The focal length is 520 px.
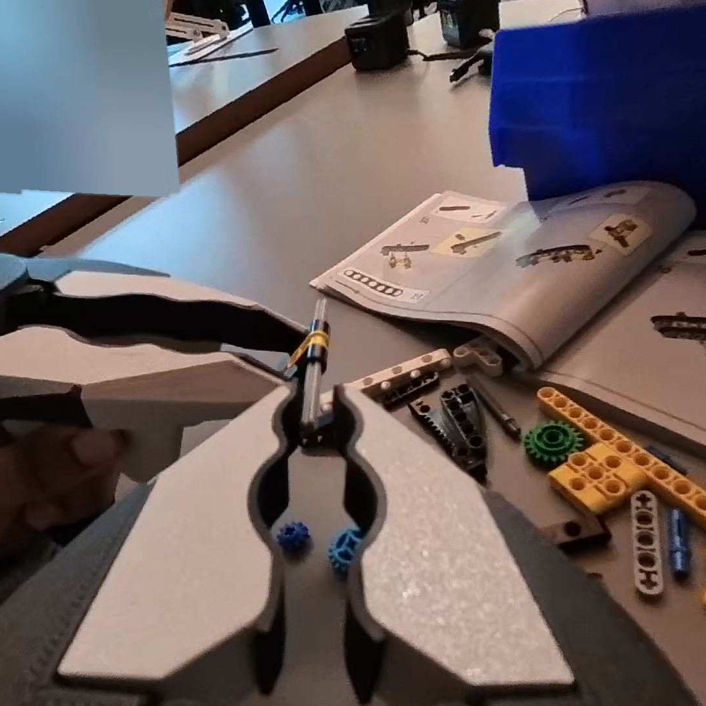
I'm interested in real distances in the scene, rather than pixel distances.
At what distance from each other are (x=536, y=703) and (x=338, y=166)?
20.66 inches

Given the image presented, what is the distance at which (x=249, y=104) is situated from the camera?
0.771 metres

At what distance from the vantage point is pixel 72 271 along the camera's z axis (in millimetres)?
202

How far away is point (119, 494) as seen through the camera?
0.264m

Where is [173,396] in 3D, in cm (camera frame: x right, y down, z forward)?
(-5.3, 1.3, 14.9)

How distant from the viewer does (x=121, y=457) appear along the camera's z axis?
0.173m

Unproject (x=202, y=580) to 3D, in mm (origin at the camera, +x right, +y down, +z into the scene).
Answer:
(-22, 33, 71)

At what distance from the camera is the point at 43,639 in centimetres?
6.0

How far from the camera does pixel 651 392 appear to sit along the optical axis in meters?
0.219

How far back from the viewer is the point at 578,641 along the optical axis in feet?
0.214

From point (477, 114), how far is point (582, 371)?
35.9 centimetres

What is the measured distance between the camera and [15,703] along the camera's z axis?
0.173ft

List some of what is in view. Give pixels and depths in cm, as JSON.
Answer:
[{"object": "grey desk", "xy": [250, 213], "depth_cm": 51.7}]
